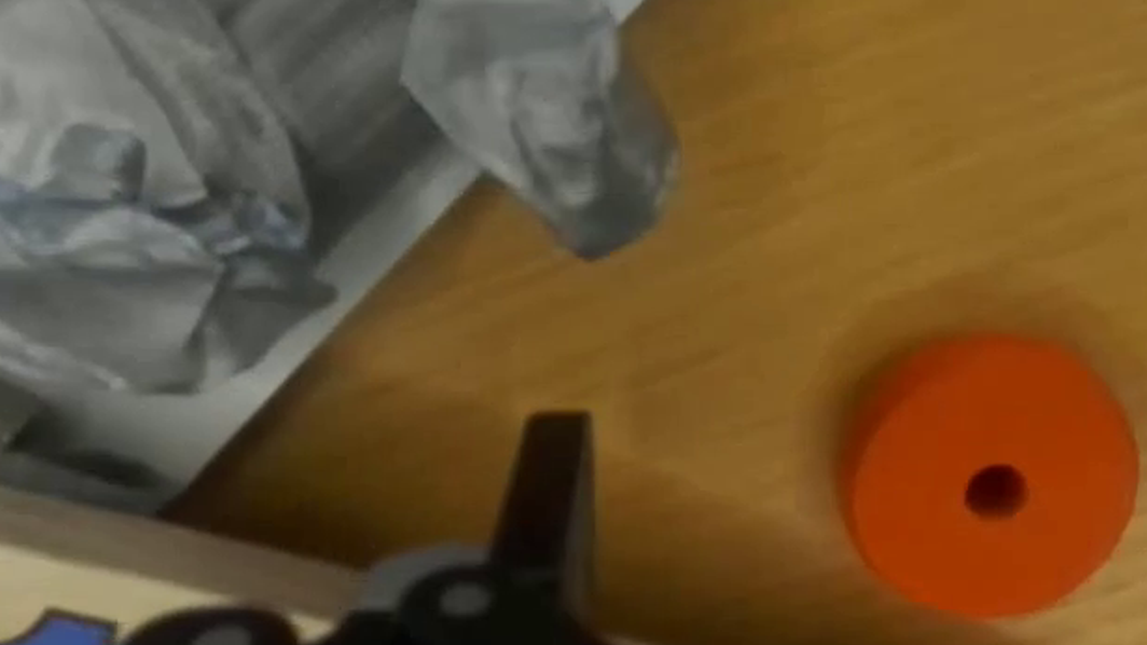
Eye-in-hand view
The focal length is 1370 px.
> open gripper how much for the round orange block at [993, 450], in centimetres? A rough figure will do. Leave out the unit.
4
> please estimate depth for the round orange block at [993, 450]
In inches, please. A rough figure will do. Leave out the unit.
7
